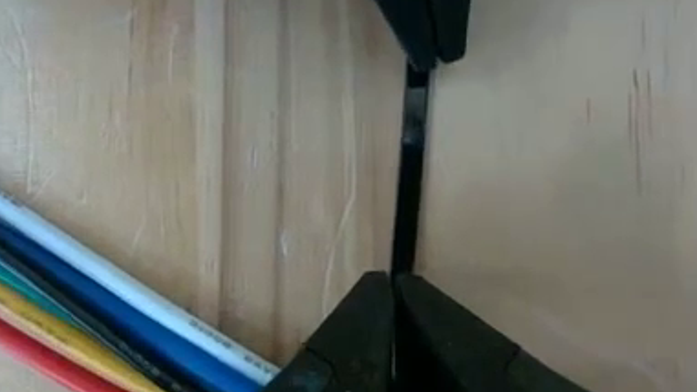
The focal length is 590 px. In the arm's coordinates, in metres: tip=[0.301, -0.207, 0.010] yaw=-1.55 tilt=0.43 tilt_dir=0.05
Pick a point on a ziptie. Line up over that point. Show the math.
Ziptie: at (407, 198)
Spot straight below the gripper: (392, 295)
Offset right in the image ≈ 0.002 m
Offset up in the image ≈ 0.019 m
Image right, in the arm's axes = (cos(yaw), sin(yaw)) = (cos(-1.55), sin(-1.55)) = (0.021, -1.000)
Image up, in the arm's axes = (-sin(yaw), cos(yaw)) = (1.000, 0.021)
Move = offset right × image right + offset up × image up = 0.002 × (0.021, -1.000) + 0.019 × (1.000, 0.021) = (0.019, -0.002) m
Target = tip + move = (0.301, -0.207) + (0.019, -0.002) = (0.320, -0.209) m
Length of the move = √(0.019² + (-0.002)²) = 0.019 m
Already lined up (within 0.02 m)? 0.019 < 0.02, so yes
